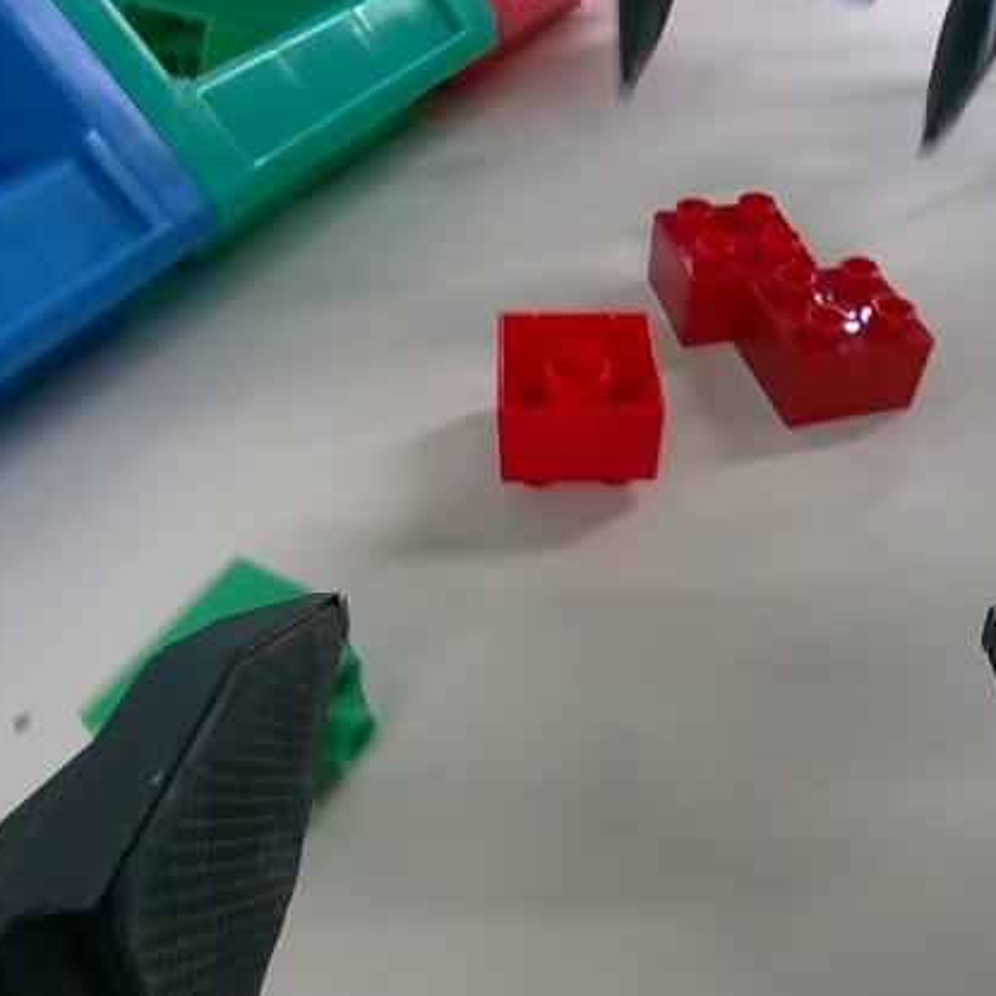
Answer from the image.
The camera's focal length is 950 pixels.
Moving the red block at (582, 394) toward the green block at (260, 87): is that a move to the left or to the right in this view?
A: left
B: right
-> A
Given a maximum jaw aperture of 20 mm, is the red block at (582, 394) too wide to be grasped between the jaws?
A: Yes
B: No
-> A
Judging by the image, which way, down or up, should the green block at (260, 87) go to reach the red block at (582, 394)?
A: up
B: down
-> B
